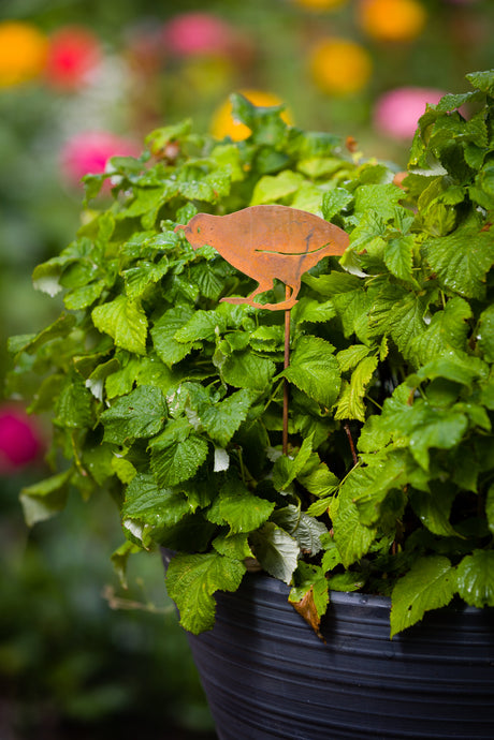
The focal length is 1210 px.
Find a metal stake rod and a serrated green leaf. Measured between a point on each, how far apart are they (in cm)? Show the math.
Metal stake rod: at (285, 365), depth: about 64.2 cm
Serrated green leaf: at (350, 527), depth: about 60.0 cm
Difference across the image: about 8.7 cm
Depth difference = 64.2 - 60.0 = 4.2 cm
Distance = sqrt(difference across the image^2 + depth difference^2) = sqrt(8.7^2 + 4.2^2) = 9.7 cm
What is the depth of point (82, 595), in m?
1.23
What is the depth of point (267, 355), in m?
0.66
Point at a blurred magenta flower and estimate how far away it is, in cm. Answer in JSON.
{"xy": [92, 153], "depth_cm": 116.6}
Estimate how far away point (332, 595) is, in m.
0.61
